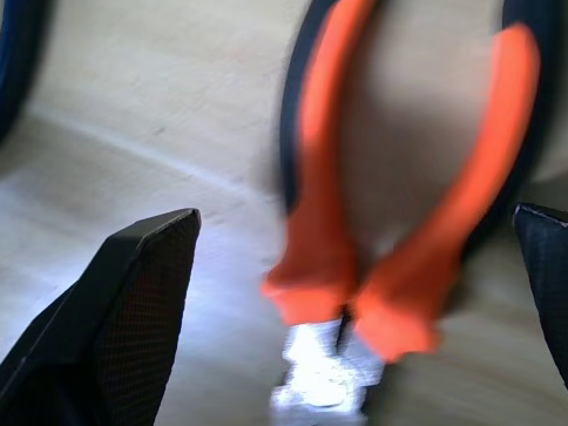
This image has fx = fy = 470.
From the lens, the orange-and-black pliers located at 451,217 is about 100 millimeters away.
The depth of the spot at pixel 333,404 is 115 millimeters.
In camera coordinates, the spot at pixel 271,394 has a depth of 124 millimeters.
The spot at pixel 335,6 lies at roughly 105 millimeters from the camera.
